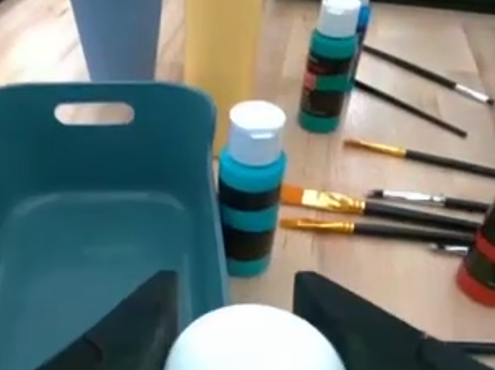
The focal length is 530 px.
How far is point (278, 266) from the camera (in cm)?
31.1
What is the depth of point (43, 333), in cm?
27.1
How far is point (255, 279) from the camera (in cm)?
30.3
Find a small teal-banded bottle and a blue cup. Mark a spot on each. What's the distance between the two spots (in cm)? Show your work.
Small teal-banded bottle: at (253, 161), depth ≈ 25.5 cm
Blue cup: at (109, 17), depth ≈ 39.3 cm
Difference in the image plane ≈ 15.1 cm
Depth difference = 39.3 - 25.5 = 13.8 cm
Total distance = sqrt(difference in the image plane^2 + depth difference^2) = sqrt(15.1^2 + 13.8^2) = 20.5 cm
